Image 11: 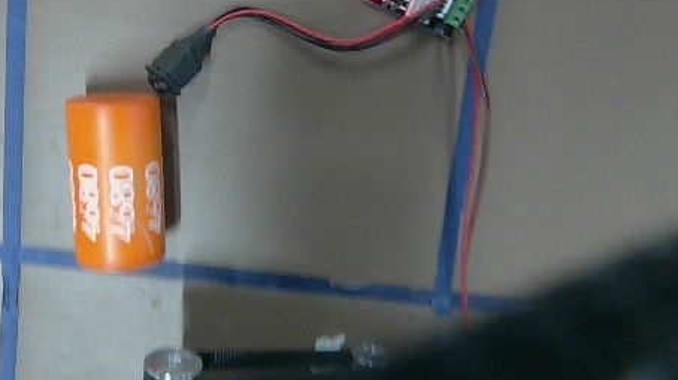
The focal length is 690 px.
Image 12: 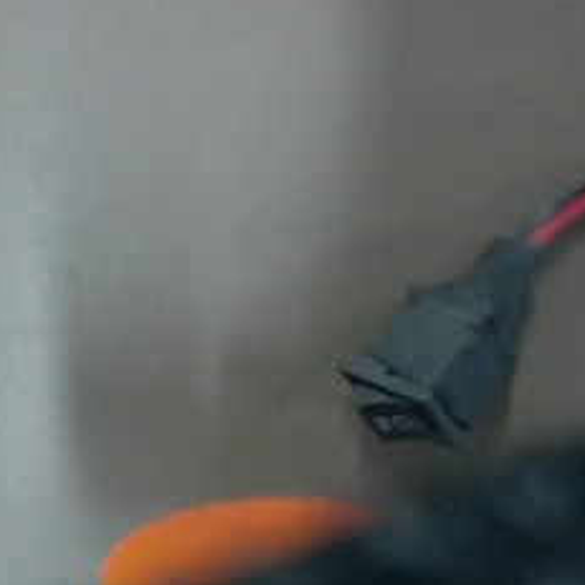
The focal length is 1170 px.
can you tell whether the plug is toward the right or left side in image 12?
Right.
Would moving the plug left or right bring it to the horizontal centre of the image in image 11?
Right.
